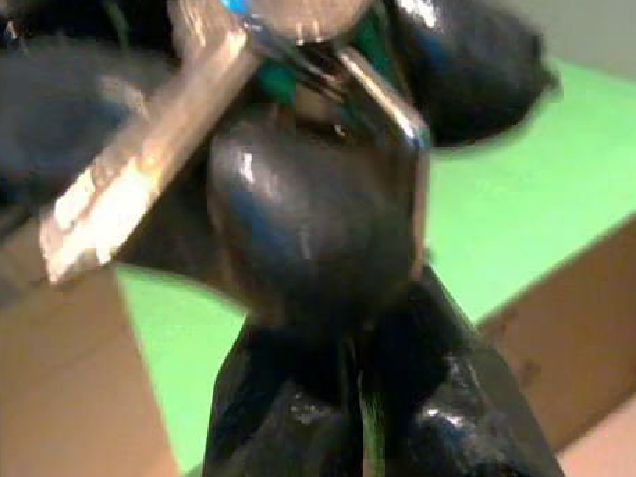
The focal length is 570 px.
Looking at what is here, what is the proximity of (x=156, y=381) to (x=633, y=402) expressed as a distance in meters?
0.730

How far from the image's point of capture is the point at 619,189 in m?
0.548

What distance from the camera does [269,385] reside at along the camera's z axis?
6.4cm

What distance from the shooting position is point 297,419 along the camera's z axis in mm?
62

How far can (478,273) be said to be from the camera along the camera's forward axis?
0.520 metres

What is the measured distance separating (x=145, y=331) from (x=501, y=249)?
0.356m

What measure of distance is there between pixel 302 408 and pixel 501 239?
51.1 cm

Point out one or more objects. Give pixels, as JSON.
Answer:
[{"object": "ring", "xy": [401, 131]}]

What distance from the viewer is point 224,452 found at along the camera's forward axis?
62 millimetres

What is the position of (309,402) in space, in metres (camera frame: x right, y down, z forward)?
(-0.001, 0.018, 0.063)

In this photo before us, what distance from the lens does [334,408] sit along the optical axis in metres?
0.063

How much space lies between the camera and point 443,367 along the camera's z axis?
6.6 cm

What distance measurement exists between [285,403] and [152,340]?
1.730 feet

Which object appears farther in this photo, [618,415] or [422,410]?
[618,415]

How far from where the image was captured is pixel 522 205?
56.7 cm

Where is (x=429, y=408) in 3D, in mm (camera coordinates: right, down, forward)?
(12, 18, 63)
